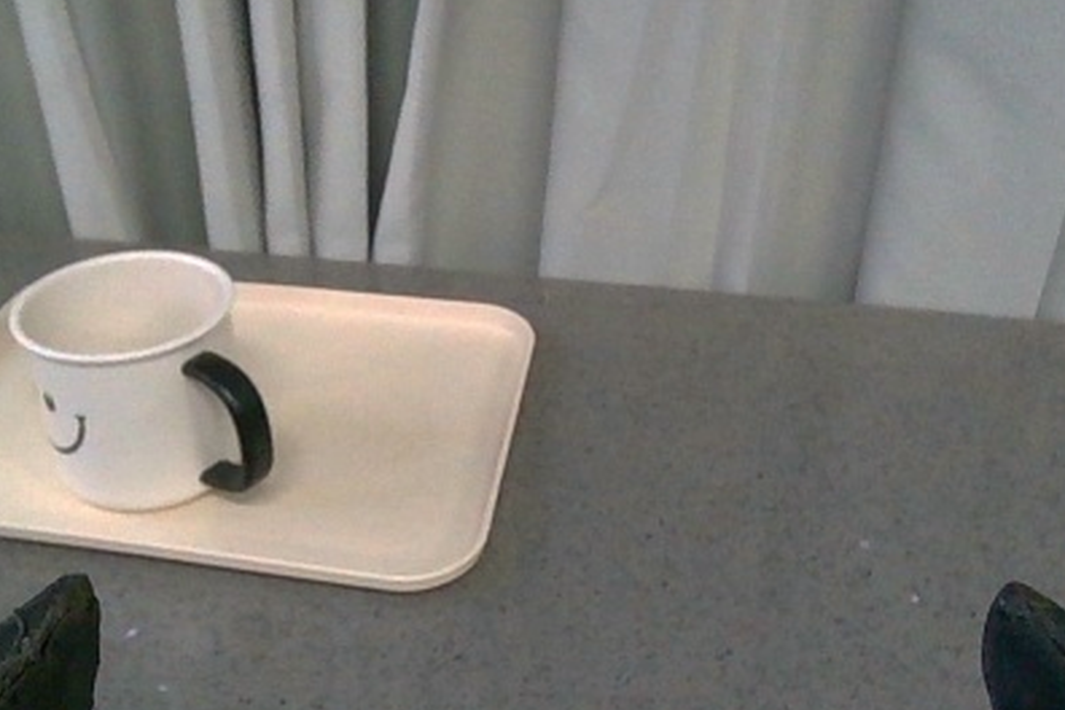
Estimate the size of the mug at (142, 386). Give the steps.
Actual span: about 12.2 cm
Opposite edges: (108, 256), (173, 503)
Apparent span = sqrt((173 - 108)^2 + (503 - 256)^2) = 255 px
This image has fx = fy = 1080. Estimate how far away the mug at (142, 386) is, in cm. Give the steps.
Distance = focal length * actual span / apparent span = 1080 * 12.2 / 255 = 51.7 cm
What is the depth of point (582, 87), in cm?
59.4
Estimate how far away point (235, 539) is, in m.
0.465
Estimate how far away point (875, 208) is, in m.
0.618
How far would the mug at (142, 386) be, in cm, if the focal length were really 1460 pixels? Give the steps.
Distance = focal length * actual span / apparent span = 1460 * 12.2 / 255 = 69.9 cm
